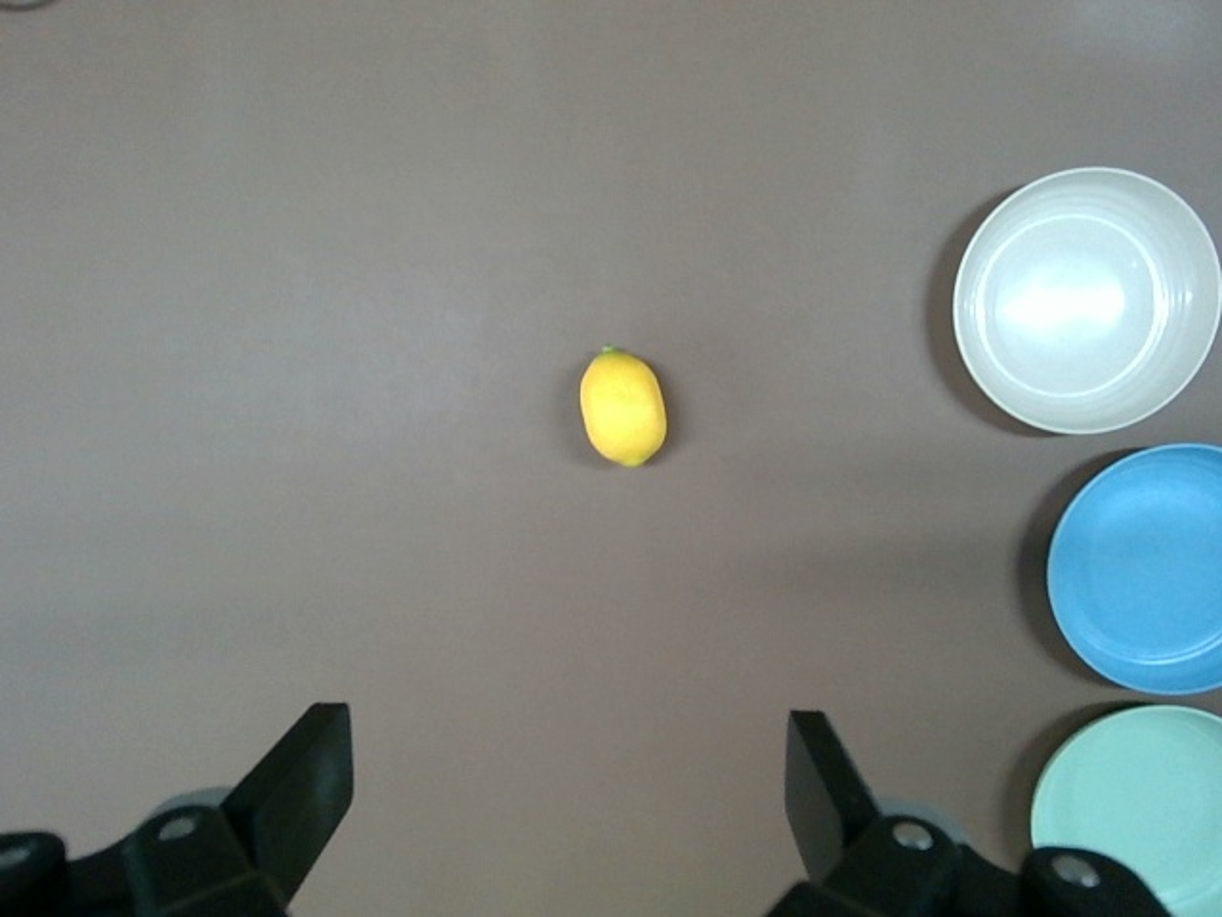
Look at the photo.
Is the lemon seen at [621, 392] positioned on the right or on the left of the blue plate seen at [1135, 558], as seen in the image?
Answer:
left
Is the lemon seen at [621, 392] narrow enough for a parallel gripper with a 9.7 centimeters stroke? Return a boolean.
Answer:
true
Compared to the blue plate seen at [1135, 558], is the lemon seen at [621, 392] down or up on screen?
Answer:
up
